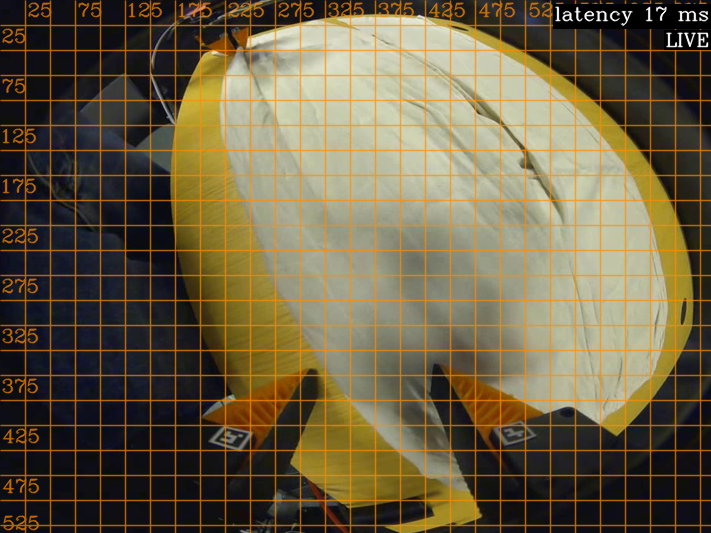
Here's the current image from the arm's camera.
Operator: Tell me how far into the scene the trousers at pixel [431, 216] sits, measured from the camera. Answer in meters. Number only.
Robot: 0.152
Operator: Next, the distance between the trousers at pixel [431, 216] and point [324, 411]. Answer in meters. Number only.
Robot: 0.164
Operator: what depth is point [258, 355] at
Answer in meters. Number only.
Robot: 0.150
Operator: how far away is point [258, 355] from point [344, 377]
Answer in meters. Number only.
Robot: 0.060
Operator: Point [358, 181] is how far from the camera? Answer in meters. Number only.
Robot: 0.158
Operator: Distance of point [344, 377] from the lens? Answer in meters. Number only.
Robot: 0.144
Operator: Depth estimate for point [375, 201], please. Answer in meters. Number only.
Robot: 0.155
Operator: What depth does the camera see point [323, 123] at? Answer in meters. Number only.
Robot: 0.168
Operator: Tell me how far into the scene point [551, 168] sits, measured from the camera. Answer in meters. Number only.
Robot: 0.155
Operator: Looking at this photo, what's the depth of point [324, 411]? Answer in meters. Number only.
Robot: 0.142
